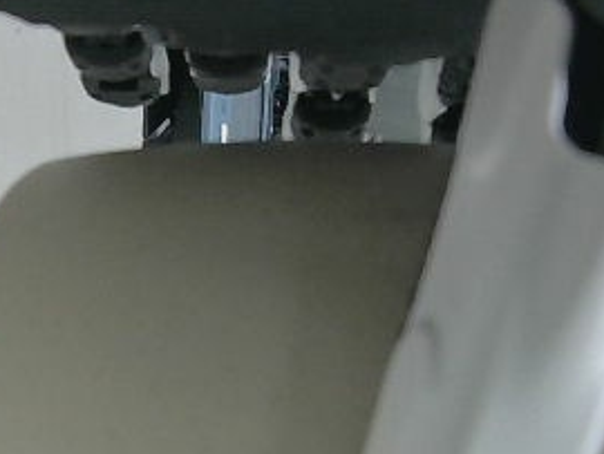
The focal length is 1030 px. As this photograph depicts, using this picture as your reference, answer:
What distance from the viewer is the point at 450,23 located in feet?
0.327

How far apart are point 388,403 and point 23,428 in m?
0.062

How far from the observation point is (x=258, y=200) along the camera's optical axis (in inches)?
4.88

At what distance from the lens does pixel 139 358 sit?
0.123 meters

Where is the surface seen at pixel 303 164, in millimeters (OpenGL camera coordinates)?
(0, 8, -127)

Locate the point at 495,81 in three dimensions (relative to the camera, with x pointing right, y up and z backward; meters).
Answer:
(0.015, 0.011, -0.082)

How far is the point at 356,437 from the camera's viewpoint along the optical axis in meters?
0.109

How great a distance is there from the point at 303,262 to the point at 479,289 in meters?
0.036

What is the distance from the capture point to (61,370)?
0.423 ft

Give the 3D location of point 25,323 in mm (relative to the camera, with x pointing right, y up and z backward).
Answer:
(-36, -13, -133)

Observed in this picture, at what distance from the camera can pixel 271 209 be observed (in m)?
0.122

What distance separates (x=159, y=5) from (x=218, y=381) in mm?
44

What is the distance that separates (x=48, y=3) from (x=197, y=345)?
44 millimetres

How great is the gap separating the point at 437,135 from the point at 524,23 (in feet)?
0.201

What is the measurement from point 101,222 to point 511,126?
2.58 inches

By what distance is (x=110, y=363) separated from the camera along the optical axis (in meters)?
0.125

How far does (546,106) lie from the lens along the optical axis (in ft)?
0.256

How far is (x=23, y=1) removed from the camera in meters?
0.093

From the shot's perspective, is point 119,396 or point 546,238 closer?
point 546,238

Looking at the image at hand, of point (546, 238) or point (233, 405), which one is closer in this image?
point (546, 238)
